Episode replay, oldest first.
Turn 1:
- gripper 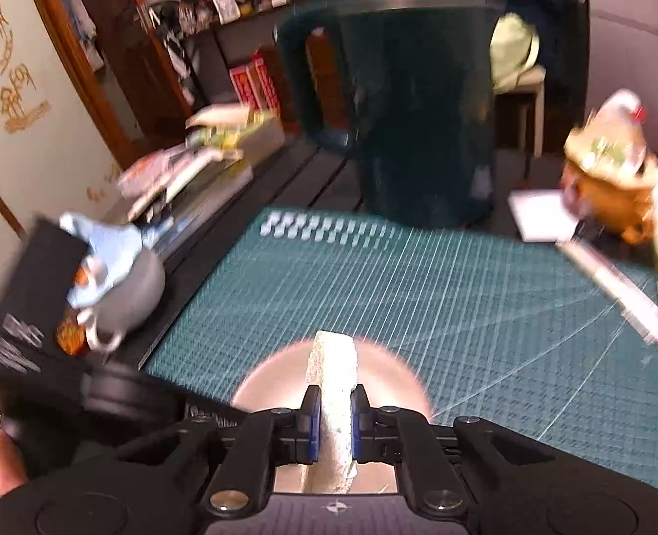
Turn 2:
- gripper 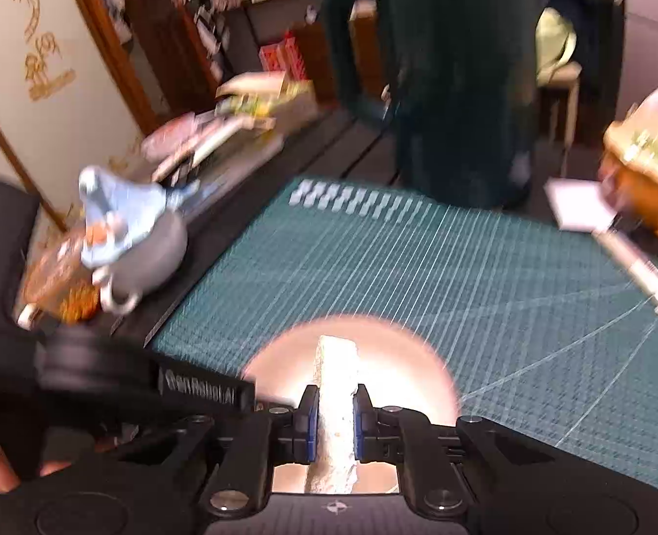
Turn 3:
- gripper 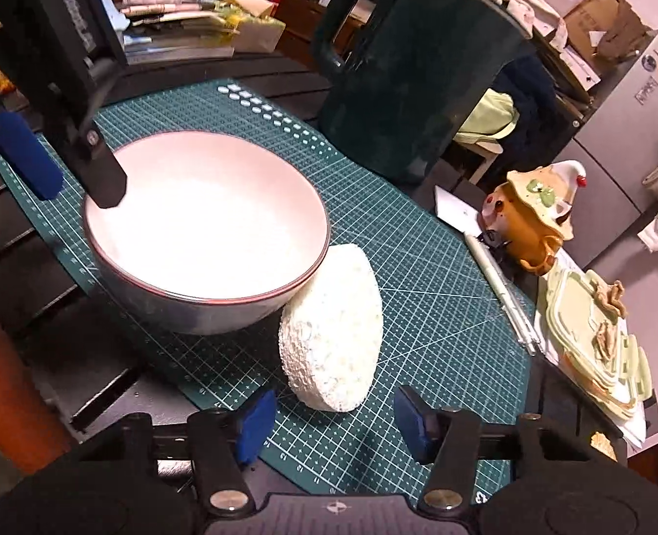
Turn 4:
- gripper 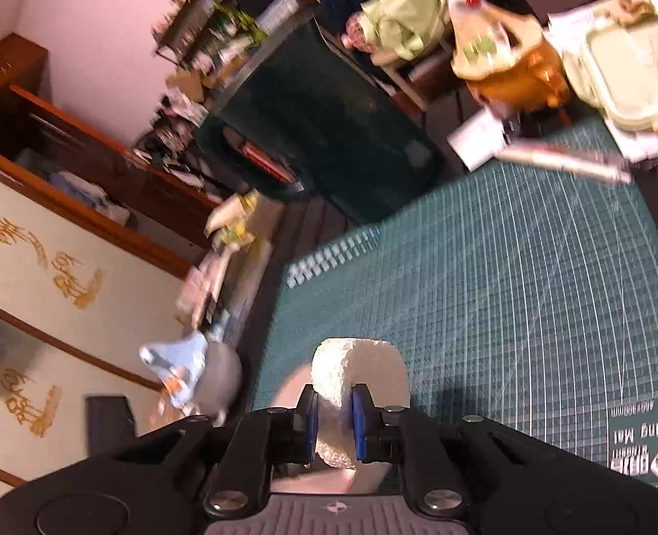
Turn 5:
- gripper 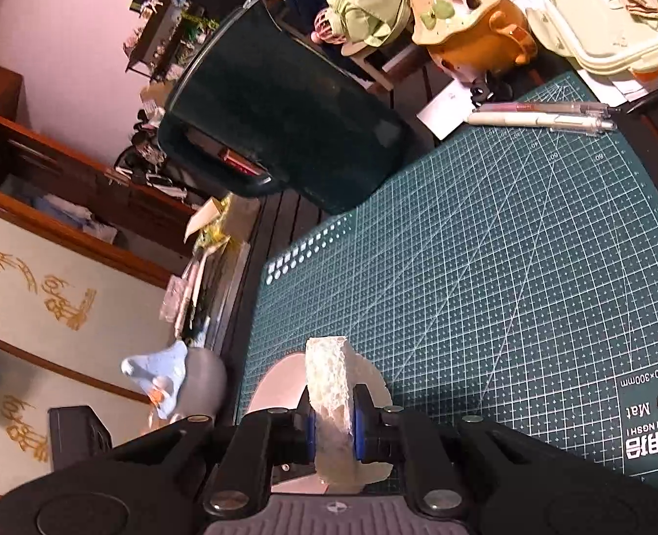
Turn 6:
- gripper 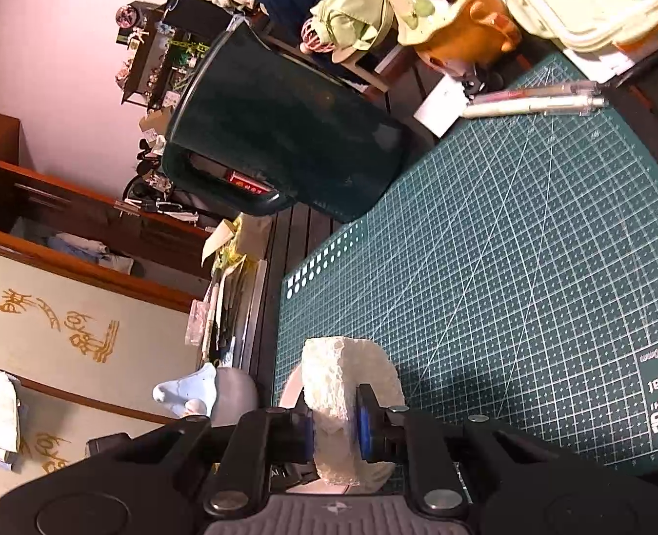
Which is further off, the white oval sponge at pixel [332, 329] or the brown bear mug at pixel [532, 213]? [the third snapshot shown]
The brown bear mug
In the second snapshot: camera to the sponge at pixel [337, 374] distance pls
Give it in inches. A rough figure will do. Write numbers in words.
Five inches
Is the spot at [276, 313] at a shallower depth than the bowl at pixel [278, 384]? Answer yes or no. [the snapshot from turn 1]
No
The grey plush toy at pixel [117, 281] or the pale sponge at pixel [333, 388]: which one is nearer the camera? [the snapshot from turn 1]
The pale sponge
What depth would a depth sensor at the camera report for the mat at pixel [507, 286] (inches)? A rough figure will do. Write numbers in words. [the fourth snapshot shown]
Ten inches
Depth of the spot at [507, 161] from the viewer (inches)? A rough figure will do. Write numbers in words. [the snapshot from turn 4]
Twelve inches
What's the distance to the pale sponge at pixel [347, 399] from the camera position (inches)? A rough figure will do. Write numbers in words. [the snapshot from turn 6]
Four inches
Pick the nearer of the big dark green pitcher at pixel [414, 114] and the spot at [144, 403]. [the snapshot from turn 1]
The spot at [144, 403]
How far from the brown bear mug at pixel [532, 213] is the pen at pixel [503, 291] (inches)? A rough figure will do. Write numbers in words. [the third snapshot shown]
Four inches
